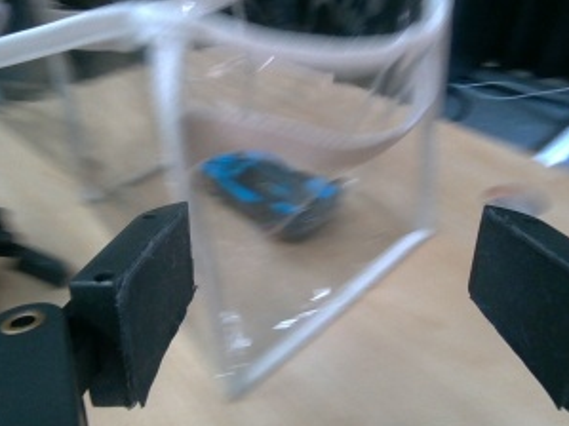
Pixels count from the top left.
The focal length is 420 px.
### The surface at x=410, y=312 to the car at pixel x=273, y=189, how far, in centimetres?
approx. 17.4 cm

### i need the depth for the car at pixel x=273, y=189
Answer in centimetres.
approx. 39.7 cm

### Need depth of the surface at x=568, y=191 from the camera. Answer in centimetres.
approx. 38.3 cm

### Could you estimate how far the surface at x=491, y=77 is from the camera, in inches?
approx. 82.9 in

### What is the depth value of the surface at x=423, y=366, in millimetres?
approx. 259 mm

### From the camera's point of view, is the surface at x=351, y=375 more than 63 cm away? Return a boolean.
false

